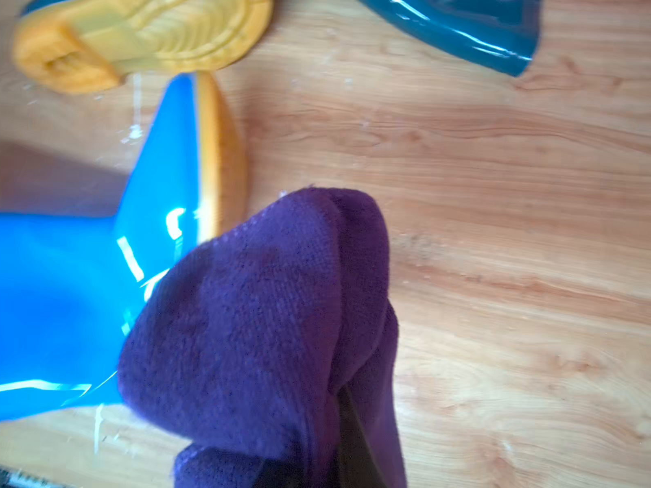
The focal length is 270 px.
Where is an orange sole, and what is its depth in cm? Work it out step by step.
Pixel: (81, 43)
Edges: (13, 46), (251, 46)
Apparent span = 251 - 13 = 238 px
True span ≈ 19.9 cm
Distance from the camera = focal length * true span / apparent span = 270 * 19.9 / 238 = 22.6 cm
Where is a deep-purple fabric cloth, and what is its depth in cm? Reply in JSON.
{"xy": [265, 326], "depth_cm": 6.6}
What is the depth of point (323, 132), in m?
0.259
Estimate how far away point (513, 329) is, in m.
0.235
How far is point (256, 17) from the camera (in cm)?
23.4
